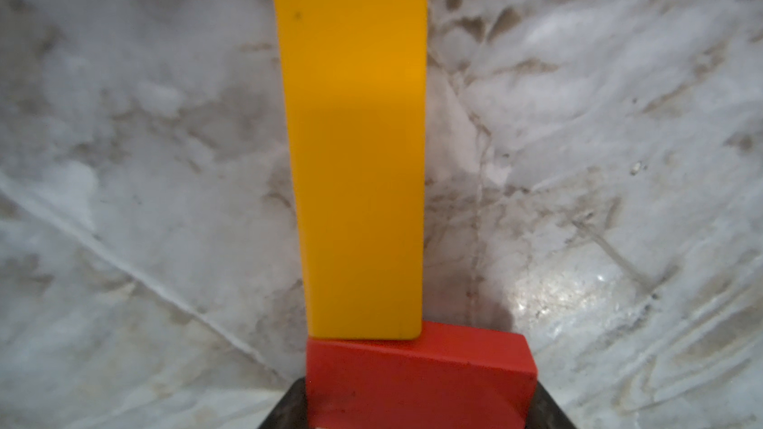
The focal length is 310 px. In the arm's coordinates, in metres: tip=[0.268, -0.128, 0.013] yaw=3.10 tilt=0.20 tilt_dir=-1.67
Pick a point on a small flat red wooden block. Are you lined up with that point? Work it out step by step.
Small flat red wooden block: pixel (424, 373)
Spot straight below the gripper: (415, 391)
Gap right in the image ≈ 0.002 m
Gap up in the image ≈ 0.016 m
Image right, in the arm's axes = (cos(yaw), sin(yaw)) = (cos(3.10), sin(3.10)) = (-0.999, 0.042)
Image up, in the arm's axes = (-sin(yaw), cos(yaw)) = (-0.042, -0.999)
Move = gap right * image right + gap up * image up = 0.002 * (-0.999, 0.042) + 0.016 * (-0.042, -0.999) = (-0.003, -0.016) m
New position = tip + move = (0.268, -0.128) + (-0.003, -0.016) = (0.265, -0.144) m
Distance to move = sqrt((-0.003)^2 + (-0.016)^2) = 0.016 m
Lined up (within 0.02 m)? 0.016 < 0.02, so yes
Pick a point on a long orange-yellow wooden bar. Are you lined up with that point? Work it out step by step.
Long orange-yellow wooden bar: pixel (358, 137)
Spot straight below the gripper: (415, 391)
Gap right in the image ≈ -0.013 m
Gap up in the image ≈ 0.073 m
Image right, in the arm's axes = (cos(yaw), sin(yaw)) = (cos(3.10), sin(3.10)) = (-0.999, 0.042)
Image up, in the arm's axes = (-sin(yaw), cos(yaw)) = (-0.042, -0.999)
Move = gap right * image right + gap up * image up = -0.013 * (-0.999, 0.042) + 0.073 * (-0.042, -0.999) = (0.010, -0.073) m
New position = tip + move = (0.268, -0.128) + (0.010, -0.073) = (0.278, -0.201) m
Distance to move = sqrt(0.010^2 + (-0.073)^2) = 0.074 m
Lined up (within 0.02 m)? 0.074 >= 0.02, so no
